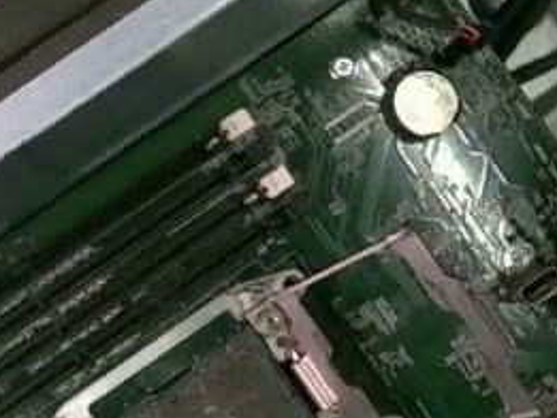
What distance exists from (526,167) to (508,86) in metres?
0.026

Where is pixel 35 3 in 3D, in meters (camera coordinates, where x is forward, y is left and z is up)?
(0.111, 0.032, 0.027)

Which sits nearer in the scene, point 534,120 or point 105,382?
point 105,382

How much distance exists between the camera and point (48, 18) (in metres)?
0.111

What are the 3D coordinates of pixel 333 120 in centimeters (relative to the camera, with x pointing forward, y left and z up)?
(27.1, -1.7, 2.8)

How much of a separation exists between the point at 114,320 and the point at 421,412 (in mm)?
101

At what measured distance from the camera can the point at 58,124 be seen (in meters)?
0.114

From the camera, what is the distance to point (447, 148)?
276 millimetres

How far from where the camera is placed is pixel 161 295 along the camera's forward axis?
10.19 inches

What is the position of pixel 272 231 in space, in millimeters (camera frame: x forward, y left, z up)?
(263, 2, -7)

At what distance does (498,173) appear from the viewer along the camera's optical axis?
0.911ft

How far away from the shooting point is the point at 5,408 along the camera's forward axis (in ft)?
0.827

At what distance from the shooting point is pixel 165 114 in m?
0.256

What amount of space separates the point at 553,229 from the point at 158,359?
0.132m

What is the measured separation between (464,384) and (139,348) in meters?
0.103

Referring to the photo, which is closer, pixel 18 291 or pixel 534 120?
pixel 18 291

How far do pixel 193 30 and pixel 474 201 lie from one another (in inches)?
7.00

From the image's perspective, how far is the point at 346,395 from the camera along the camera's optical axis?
0.256 meters

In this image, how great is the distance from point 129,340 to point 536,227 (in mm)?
134

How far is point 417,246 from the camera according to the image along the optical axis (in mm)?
270
